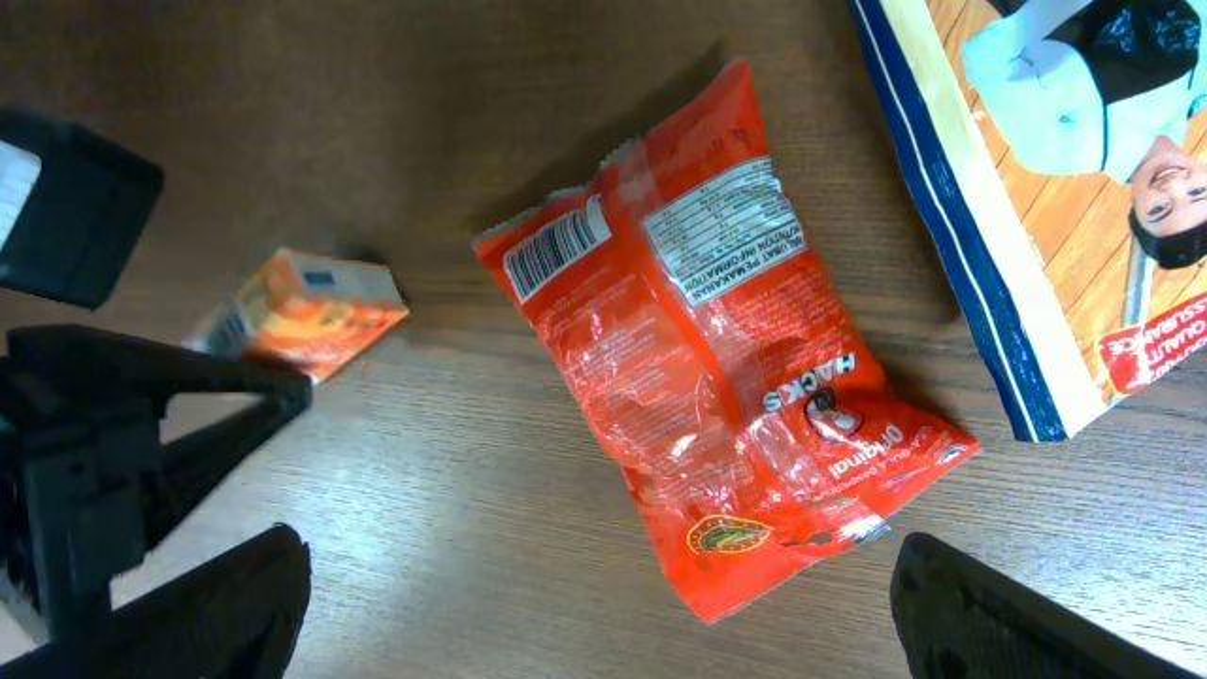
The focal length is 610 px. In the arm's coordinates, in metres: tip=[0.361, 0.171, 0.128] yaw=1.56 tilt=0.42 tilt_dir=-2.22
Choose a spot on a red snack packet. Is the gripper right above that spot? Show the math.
Red snack packet: pixel (727, 340)
Spot straight below the gripper: (709, 397)
Gap right in the image ≈ 0.005 m
Gap up in the image ≈ 0.019 m
Image right, in the arm's axes = (cos(yaw), sin(yaw)) = (cos(1.56), sin(1.56)) = (0.011, 1.000)
Image up, in the arm's axes = (-sin(yaw), cos(yaw)) = (-1.000, 0.011)
Move = gap right · image right + gap up · image up = 0.005 · (0.011, 1.000) + 0.019 · (-1.000, 0.011) = (-0.019, 0.005) m
New position = tip + move = (0.361, 0.171) + (-0.019, 0.005) = (0.342, 0.176) m
Distance to move = √((-0.019)² + 0.005²) = 0.01965 m
Lined up (within 0.02 m)? 0.01965 < 0.02, so yes
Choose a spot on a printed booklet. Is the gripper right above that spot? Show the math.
Printed booklet: pixel (1057, 208)
Spot straight below the gripper: (709, 397)
Gap right in the image ≈ 0.082 m
Gap up in the image ≈ 0.057 m
Image right, in the arm's axes = (cos(yaw), sin(yaw)) = (cos(1.56), sin(1.56)) = (0.011, 1.000)
Image up, in the arm's axes = (-sin(yaw), cos(yaw)) = (-1.000, 0.011)
Move = gap right · image right + gap up · image up = 0.082 · (0.011, 1.000) + 0.057 · (-1.000, 0.011) = (-0.056, 0.083) m
New position = tip + move = (0.361, 0.171) + (-0.056, 0.083) = (0.305, 0.254) m
Distance to move = √((-0.056)² + 0.083²) = 0.100 m
Lined up (within 0.02 m)? 0.100 ≥ 0.02, so no
